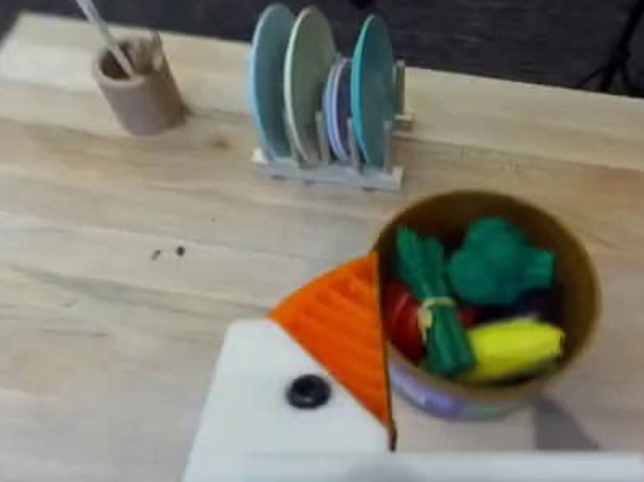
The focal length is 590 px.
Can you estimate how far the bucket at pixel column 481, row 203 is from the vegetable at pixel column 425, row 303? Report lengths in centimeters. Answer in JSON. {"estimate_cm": 7.5}
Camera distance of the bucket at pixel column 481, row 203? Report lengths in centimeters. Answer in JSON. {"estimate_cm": 37.0}
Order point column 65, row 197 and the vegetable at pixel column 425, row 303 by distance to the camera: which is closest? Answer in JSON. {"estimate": "vegetable at pixel column 425, row 303"}
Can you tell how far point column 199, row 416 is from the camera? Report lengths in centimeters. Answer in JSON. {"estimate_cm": 41.6}
